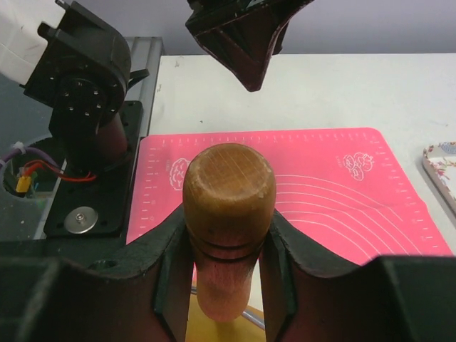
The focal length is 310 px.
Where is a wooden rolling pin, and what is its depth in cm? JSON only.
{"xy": [230, 179], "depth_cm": 8.6}
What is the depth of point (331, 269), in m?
0.069
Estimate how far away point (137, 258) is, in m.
0.078
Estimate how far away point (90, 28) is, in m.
0.255
